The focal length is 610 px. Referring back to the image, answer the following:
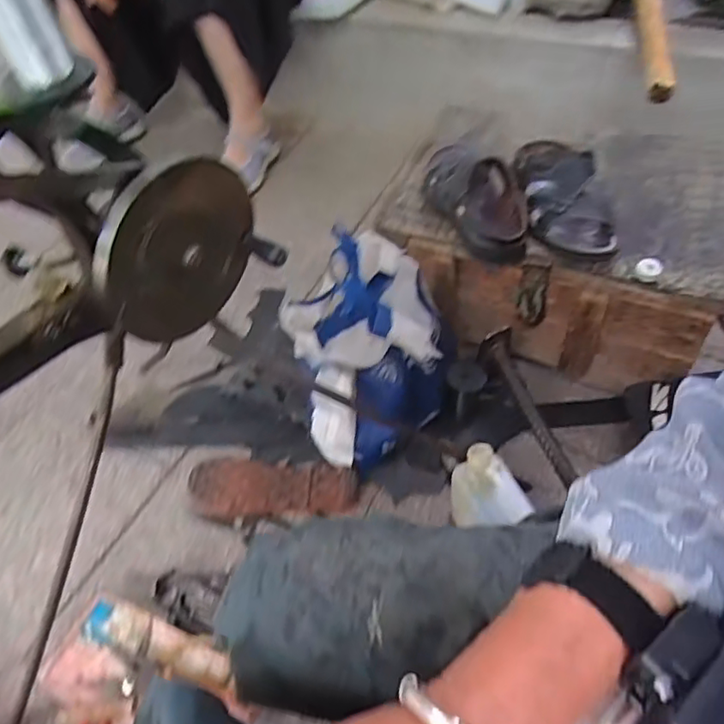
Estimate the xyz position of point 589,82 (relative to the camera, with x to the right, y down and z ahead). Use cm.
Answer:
(35.2, -43.1, 94.7)

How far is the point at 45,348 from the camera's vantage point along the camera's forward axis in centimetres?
48.3

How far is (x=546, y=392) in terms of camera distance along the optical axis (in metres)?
0.940

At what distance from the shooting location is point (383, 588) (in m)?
0.376

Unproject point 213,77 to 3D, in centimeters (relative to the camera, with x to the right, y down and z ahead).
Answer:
(-29.5, -56.4, 121.7)

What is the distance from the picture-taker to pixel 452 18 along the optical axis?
3.422 ft

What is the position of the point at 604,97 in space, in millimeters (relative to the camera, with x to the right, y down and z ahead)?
(383, -419, 970)

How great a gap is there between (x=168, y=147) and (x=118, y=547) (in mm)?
1003

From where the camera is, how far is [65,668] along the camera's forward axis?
0.707m

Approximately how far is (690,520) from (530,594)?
7.4cm

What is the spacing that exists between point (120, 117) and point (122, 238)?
114.8 centimetres

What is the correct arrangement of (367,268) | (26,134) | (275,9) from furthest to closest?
(275,9) → (367,268) → (26,134)

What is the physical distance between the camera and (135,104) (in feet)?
4.696

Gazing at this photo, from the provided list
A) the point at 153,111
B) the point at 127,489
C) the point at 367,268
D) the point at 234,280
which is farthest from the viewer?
the point at 153,111

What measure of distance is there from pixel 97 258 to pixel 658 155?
2.390 ft

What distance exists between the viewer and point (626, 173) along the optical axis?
2.673 ft

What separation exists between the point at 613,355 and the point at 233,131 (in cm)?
92.9

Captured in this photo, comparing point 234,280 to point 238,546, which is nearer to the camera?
point 234,280

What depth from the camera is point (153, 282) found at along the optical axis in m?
0.517

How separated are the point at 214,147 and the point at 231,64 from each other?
0.256 m

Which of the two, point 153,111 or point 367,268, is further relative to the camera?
point 153,111

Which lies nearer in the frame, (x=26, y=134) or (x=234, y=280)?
(x=26, y=134)

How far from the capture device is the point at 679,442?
0.935ft
